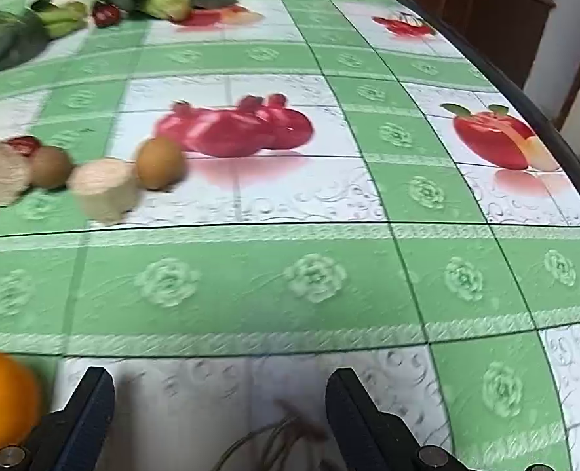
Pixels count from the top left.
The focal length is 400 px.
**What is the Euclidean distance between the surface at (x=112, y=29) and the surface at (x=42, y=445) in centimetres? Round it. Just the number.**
38

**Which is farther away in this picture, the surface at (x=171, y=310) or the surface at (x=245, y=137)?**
surface at (x=245, y=137)

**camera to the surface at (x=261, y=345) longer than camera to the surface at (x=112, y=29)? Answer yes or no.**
No

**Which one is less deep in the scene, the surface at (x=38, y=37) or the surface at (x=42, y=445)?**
surface at (x=42, y=445)

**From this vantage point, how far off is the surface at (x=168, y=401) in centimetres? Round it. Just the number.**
12

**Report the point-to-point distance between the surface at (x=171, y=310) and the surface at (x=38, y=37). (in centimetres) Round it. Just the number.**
32

